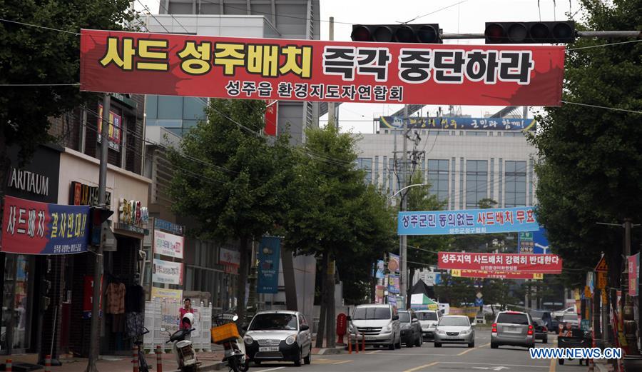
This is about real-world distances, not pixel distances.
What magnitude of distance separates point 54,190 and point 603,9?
575 inches

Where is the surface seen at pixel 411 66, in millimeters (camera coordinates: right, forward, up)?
(1875, 19422, 2470)

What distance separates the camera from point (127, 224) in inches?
1166

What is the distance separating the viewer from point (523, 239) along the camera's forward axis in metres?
67.9

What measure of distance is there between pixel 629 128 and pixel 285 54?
799cm

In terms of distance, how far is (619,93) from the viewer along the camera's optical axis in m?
21.1

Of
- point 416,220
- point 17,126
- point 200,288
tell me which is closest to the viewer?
point 17,126

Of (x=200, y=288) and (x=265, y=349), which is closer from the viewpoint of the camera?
(x=265, y=349)

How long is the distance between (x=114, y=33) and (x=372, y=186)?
2865 cm

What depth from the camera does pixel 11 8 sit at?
16.6 m

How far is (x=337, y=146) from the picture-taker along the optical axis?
1666 inches

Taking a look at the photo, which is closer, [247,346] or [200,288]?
[247,346]

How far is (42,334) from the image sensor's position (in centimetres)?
2444

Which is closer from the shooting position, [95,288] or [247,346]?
[95,288]

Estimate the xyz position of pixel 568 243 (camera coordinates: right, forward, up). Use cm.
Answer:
(1129, 4303, -261)

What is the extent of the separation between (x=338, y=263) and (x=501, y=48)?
139 ft

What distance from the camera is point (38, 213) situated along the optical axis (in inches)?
802

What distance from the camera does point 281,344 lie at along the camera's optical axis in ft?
87.7

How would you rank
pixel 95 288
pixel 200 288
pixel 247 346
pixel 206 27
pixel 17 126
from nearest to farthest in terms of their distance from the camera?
pixel 17 126
pixel 95 288
pixel 247 346
pixel 200 288
pixel 206 27

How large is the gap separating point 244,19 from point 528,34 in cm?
4154

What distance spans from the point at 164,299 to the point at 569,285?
157 ft

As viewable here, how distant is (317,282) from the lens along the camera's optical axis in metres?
59.8

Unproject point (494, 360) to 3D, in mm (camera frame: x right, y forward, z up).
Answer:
(5986, 32469, -5998)
